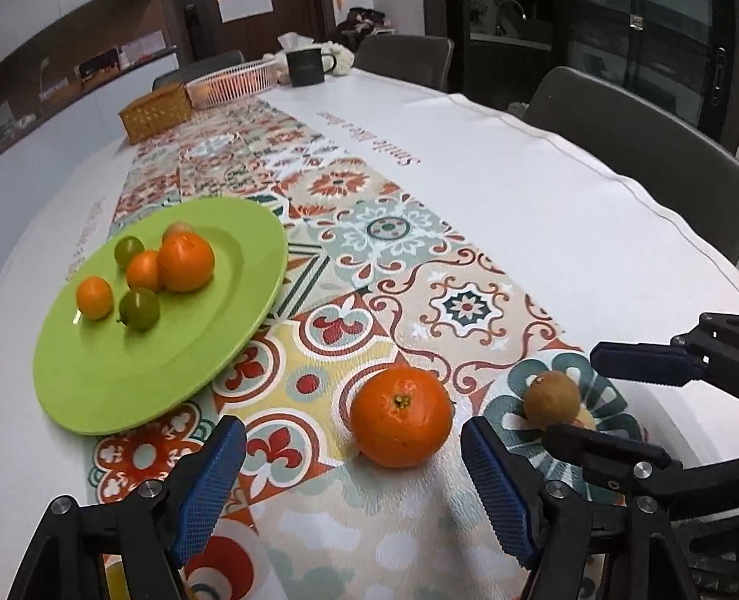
Input: Say the depth of the brown fruit at <552, 400>.
Output: Approx. 5.0 in.
Input: Estimate how far from the lens the green plate at <145, 398> is.
Output: Approx. 5.6 in.
Input: Depth reading at the orange at <400, 415>?
Output: Approx. 4.6 in.
Input: Give the depth of the surface at <122, 313> relative to the camera.
Output: Approx. 6.9 in.
Input: In the actual world, the green plate at <145, 398> is how far from the brown fruit at <552, 400>?
Output: Approx. 7.6 in.
